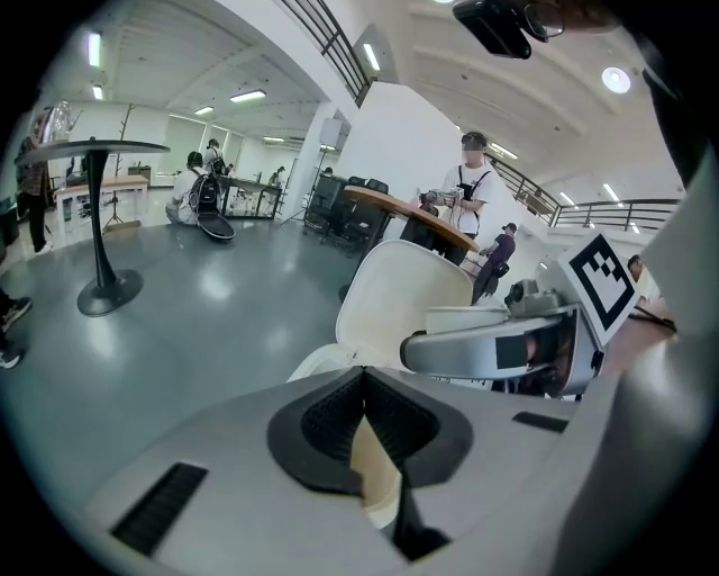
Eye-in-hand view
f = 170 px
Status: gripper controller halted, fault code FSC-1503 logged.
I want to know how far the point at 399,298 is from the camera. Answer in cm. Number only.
29.5

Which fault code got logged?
FSC-1503

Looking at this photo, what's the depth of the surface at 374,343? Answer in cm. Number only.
32.6

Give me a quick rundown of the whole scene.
A gripper with dark ridged pads is in the foreground, with a cream-coloured object between or just beyond the jaws. Behind it is a large, bright indoor space with a grey-green floor, white walls, tables and chairs. Several people are around the room, some standing and one crouched low with a black backpack.

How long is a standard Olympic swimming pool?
An Olympic swimming pool is 50 metres long.

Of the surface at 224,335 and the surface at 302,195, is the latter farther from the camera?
Yes.

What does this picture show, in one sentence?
A wide fisheye view from a gripper in a bright white-walled room, with people, tables and a square black-and-white marker in view.

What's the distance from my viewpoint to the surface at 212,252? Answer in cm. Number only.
112.2

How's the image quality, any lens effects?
Strong fisheye distortion, dark corners, slightly soft

